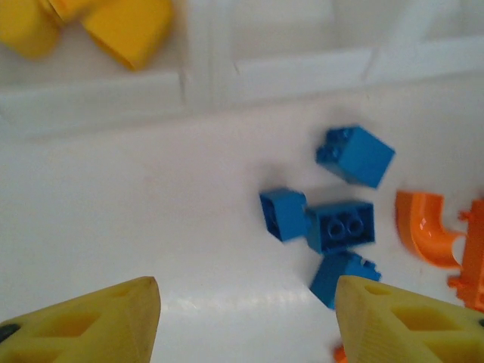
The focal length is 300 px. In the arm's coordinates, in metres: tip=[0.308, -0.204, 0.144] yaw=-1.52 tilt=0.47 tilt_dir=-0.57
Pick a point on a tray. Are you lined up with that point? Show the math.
Tray: at (287, 72)
Where the gripper would land: (197, 218)
Error right in the picture ≈ 0.051 m
Error up in the picture ≈ 0.094 m
Picture right, in the arm's axes = (cos(yaw), sin(yaw)) = (cos(-1.52), sin(-1.52)) = (0.051, -0.999)
Picture up, in the arm's axes = (-sin(yaw), cos(yaw)) = (0.999, 0.051)
Move = error right * picture right + error up * picture up = 0.051 * (0.051, -0.999) + 0.094 * (0.999, 0.051) = (0.097, -0.046) m
New position = tip + move = (0.308, -0.204) + (0.097, -0.046) = (0.405, -0.250) m
Length of the move = sqrt(0.097^2 + (-0.046)^2) = 0.107 m
Lined up (within 0.02 m)? 0.107 >= 0.02, so no
